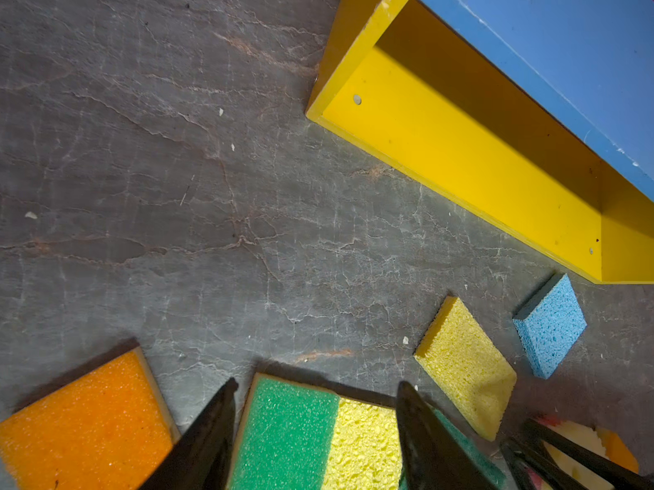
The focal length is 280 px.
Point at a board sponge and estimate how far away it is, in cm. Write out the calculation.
Pixel: (458, 355)
Opposite edges: (432, 322), (503, 413)
Apparent span = √((503 - 432)² + (413 - 322)²) = 115 px
Physical span ≈ 12.4 cm
Depth = focal length × physical span / apparent span = 280 × 12.4 / 115 = 30.2 cm
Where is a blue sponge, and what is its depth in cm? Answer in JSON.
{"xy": [549, 322], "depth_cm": 35.6}
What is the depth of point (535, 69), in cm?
17.0
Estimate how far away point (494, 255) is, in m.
0.349
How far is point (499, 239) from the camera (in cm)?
35.8
